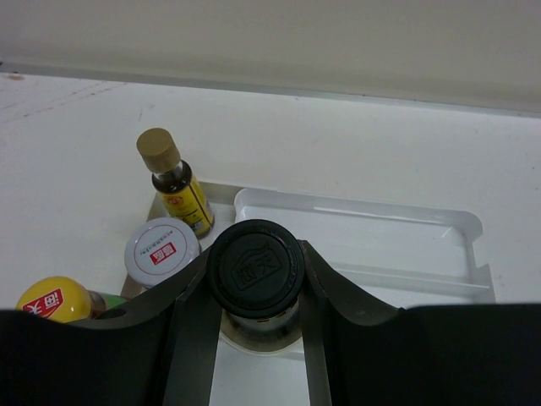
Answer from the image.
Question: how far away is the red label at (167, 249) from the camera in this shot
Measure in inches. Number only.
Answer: 10.9

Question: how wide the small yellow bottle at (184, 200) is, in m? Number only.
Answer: 0.034

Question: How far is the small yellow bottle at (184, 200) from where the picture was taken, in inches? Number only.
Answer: 12.2

